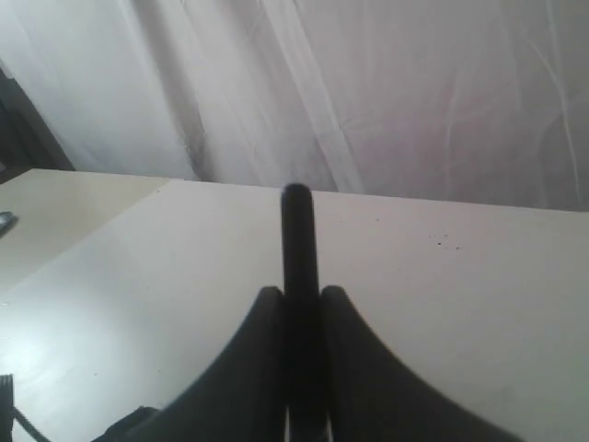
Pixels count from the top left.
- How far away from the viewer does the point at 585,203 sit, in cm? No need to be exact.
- 55 centimetres, roughly.
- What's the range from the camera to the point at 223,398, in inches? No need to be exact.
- The point at 223,398 sits about 3 inches away.
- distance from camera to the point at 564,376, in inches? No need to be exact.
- Its depth is about 12 inches.
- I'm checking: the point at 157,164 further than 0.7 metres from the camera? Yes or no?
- Yes.
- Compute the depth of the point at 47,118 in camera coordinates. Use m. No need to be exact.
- The depth is 1.77 metres.
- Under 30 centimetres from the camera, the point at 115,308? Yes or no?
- No.
